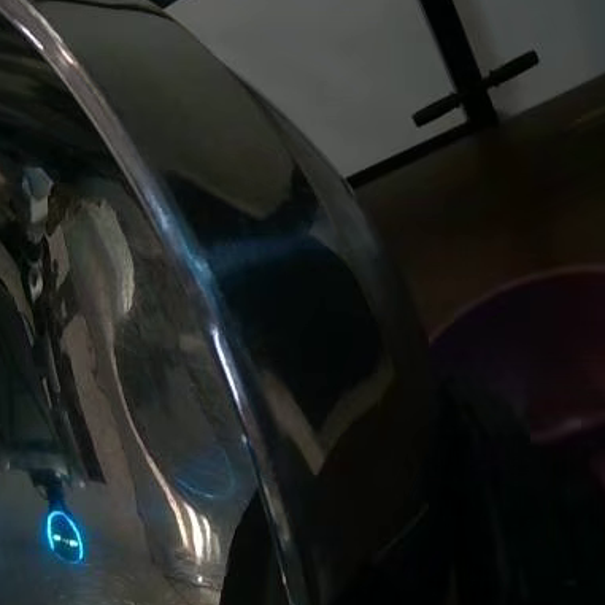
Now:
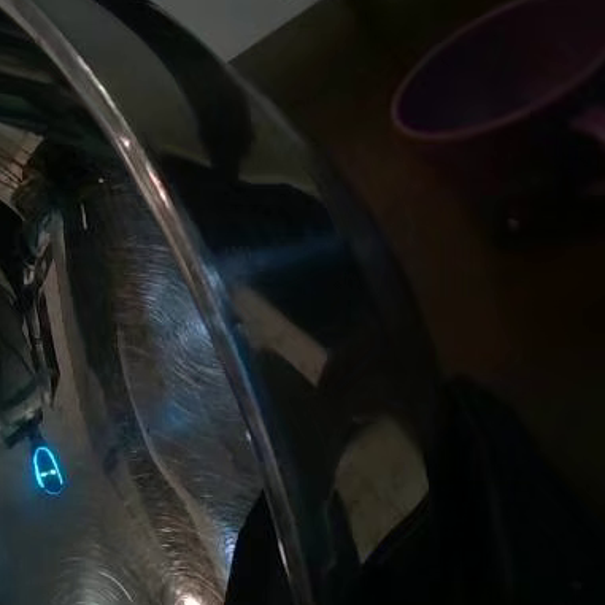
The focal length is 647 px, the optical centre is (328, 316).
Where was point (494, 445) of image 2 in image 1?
on the gripper
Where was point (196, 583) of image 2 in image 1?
out of view
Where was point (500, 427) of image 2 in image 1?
on the gripper
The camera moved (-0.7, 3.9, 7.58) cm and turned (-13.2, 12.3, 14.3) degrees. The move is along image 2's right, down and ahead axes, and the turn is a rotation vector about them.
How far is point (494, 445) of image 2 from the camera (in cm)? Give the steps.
In image 1: it moves with the camera, so can't triangulate
Estimated depth: about 7.6 cm
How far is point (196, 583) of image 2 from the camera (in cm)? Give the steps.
In image 1: out of view, so can't triangulate
Estimated depth: about 17.4 cm
